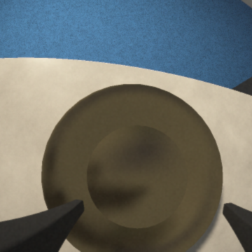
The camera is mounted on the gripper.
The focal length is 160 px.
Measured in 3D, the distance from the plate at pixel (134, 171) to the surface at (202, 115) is 13.5 cm.
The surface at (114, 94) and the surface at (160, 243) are 18.4 cm apart.
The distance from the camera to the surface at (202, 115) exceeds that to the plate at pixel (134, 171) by 4.5 cm.
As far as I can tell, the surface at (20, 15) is 124.0 cm from the camera.
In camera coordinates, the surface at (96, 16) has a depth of 140.4 cm.
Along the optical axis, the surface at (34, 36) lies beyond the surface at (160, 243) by 105.7 cm.
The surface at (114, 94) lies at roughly 18.6 cm from the camera.
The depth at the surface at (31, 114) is 17.9 cm.
